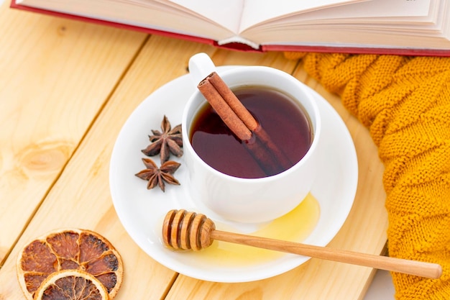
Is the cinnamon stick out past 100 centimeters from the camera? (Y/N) N
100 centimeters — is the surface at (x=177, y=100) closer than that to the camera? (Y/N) Y
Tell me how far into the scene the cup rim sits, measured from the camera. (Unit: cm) Approx. 50.8 centimeters
